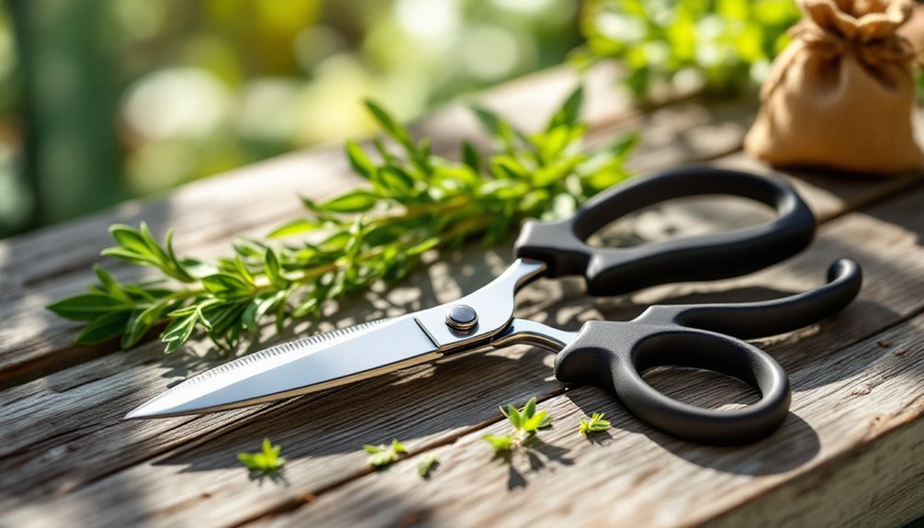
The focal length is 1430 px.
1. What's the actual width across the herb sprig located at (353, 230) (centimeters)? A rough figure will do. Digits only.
5
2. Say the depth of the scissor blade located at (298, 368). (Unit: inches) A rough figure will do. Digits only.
14
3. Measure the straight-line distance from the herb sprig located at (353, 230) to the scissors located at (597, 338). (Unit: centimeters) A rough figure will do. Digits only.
8
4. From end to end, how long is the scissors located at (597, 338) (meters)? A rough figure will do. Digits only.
0.19
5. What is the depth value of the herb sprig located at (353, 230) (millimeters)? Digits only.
396
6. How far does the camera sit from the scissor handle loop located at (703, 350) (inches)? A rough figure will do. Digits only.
14
